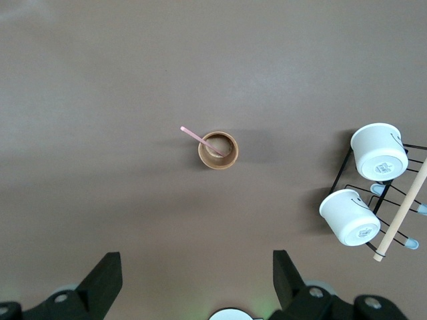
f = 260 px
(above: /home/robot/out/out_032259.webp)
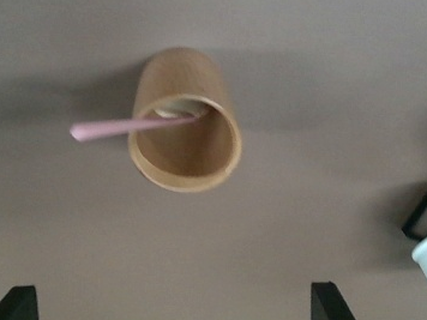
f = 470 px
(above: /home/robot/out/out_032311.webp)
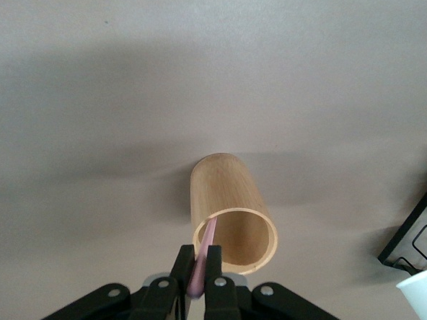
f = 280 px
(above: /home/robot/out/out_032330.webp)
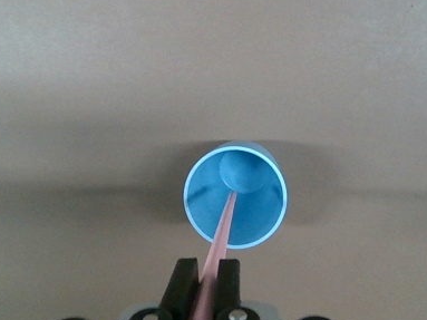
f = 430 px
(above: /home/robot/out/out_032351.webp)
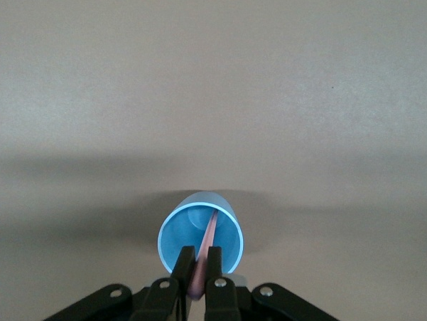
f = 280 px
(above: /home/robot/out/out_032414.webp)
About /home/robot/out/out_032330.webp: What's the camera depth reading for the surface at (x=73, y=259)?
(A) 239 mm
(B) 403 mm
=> (B) 403 mm
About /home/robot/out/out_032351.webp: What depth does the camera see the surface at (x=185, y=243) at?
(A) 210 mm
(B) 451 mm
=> (B) 451 mm
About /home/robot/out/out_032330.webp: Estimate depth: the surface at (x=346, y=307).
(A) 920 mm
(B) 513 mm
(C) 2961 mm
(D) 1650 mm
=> (B) 513 mm
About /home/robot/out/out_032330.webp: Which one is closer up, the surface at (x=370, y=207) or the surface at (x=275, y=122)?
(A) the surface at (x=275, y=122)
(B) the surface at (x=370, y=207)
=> (A) the surface at (x=275, y=122)
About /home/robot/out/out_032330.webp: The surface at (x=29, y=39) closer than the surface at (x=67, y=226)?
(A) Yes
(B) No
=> (A) Yes
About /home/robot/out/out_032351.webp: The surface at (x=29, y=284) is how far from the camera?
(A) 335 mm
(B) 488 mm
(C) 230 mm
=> (B) 488 mm
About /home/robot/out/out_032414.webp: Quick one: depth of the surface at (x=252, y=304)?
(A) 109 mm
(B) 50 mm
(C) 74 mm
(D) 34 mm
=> (A) 109 mm
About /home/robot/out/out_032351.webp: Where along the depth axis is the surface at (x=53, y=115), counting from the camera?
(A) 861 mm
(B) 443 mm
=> (B) 443 mm
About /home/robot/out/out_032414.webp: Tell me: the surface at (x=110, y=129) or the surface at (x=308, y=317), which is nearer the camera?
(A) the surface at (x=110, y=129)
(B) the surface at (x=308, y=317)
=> (B) the surface at (x=308, y=317)
